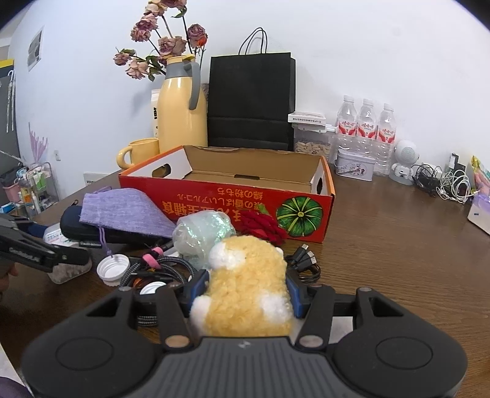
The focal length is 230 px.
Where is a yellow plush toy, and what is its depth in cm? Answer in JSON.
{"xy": [245, 291], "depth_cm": 10.1}
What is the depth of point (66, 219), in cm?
21.0
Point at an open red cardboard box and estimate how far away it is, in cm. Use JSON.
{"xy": [227, 199], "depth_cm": 29.4}
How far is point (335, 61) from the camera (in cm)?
52.7
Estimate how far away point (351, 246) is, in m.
0.291
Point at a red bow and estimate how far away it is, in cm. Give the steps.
Position in the image: (260, 227)
Edge pixels: (239, 218), (287, 236)
Size in pixels = √((287 − 239)² + (236 − 218)²) = 51 px
Real size ≈ 6.2 cm
Distance = focal length × real size / size in pixels = 230 × 6.2 / 51 = 28.0 cm
